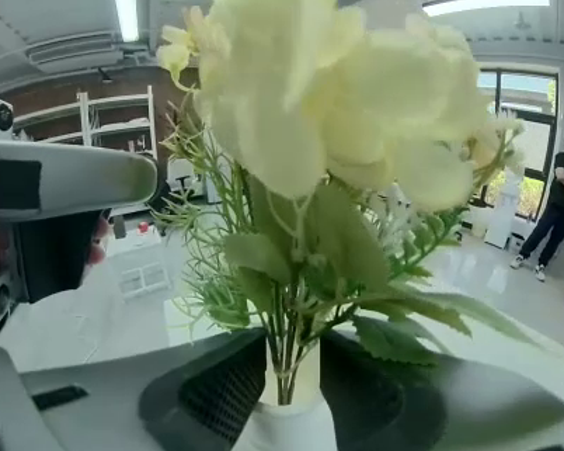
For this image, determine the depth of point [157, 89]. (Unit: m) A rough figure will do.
Close to 2.95 meters.

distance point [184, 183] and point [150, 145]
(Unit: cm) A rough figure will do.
It comes to 96 centimeters.

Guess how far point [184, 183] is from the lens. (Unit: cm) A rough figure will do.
That's 284 centimeters.

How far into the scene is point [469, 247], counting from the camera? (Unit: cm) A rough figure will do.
It's 202 centimeters away.

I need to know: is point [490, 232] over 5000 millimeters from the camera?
no

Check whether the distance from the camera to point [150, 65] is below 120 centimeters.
no

